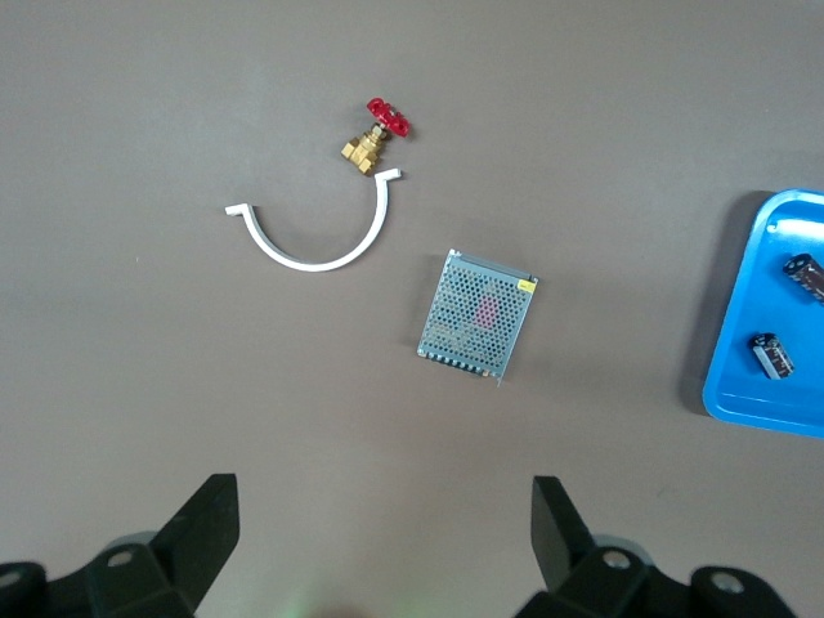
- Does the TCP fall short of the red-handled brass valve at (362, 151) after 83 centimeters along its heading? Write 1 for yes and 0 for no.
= 0
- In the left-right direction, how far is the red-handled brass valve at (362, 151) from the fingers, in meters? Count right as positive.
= -0.048
